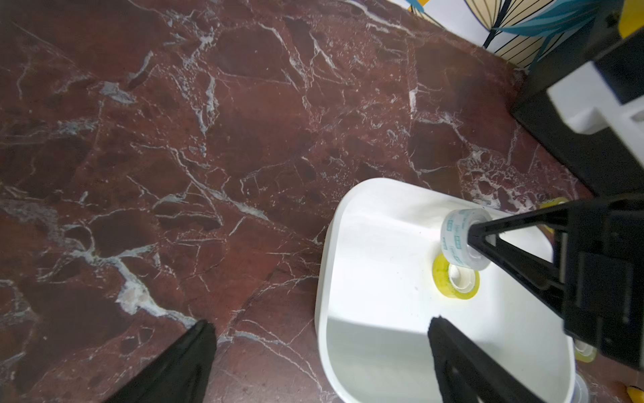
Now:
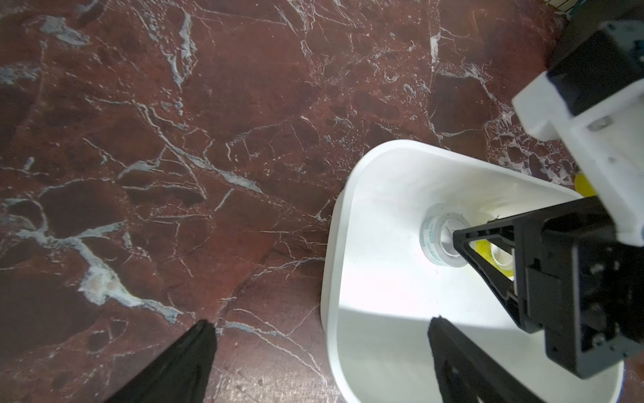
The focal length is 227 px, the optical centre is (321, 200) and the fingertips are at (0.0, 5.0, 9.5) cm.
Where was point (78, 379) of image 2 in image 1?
[111, 379]
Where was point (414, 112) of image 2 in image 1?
[396, 152]
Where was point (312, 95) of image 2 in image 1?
[311, 139]
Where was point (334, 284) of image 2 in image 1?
[324, 294]
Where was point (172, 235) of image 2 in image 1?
[193, 256]
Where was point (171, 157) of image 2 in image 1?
[195, 191]
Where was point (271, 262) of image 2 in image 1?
[275, 279]
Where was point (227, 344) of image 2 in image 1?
[236, 350]
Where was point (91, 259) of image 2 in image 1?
[127, 275]
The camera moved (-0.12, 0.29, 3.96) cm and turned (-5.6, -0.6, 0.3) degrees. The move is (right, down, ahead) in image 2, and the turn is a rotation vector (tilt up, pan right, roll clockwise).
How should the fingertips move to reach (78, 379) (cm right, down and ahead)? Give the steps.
In image 1: (111, 379)
Lens distortion: small
With the camera's turn undone = (111, 379) rotated by (5.6, 0.6, -0.3) degrees = (130, 345)
Disparity in x = 130 - 78 = 52 px
Pixels from centre = 130 - 321 = -191 px
Depth = (focal length * move right - pixels from centre * move ahead) / disparity = (227 * (-0.12) - (-191) * 3.96) / 52 = (-27.24 - (-756.36)) / 52 = 729.12 / 52 = 14.0 cm
Right of the camera ~ -15.0 cm
Down from the camera ~ 10.4 cm
Offset = (right, down, depth) - fingertips = (-15.0, 10.4, 14.0) - (0.0, 5.0, 9.5) = (-15.0, 5.4, 4.5) cm
Would closing now pinch that exact spot? no
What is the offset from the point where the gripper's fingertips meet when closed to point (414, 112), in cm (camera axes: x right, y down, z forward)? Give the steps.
In image 1: (396, 152)
Lens distortion: small, but non-square pixels can throw off triangulation
Estimated depth ~ 24.5 cm
Right of the camera ~ 10.1 cm
Down from the camera ~ -8.9 cm
Offset = (right, down, depth) - fingertips = (10.1, -8.9, 24.5) - (0.0, 5.0, 9.5) = (10.1, -13.9, 15.0) cm
Would closing now pinch that exact spot? no
